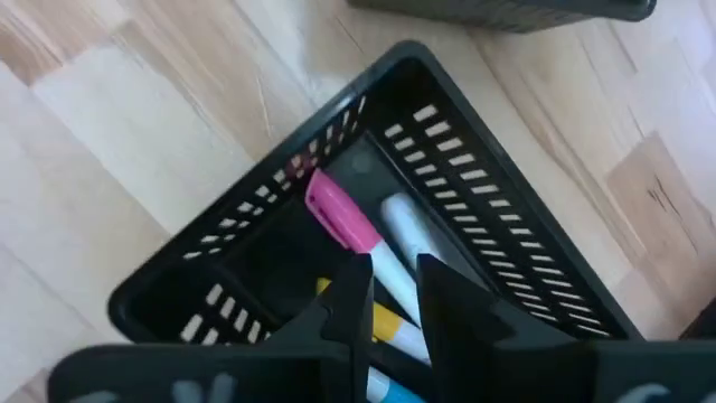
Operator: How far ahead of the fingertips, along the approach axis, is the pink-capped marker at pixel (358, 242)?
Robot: 3.4 cm.
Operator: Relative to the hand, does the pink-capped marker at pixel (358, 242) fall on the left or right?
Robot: Left.
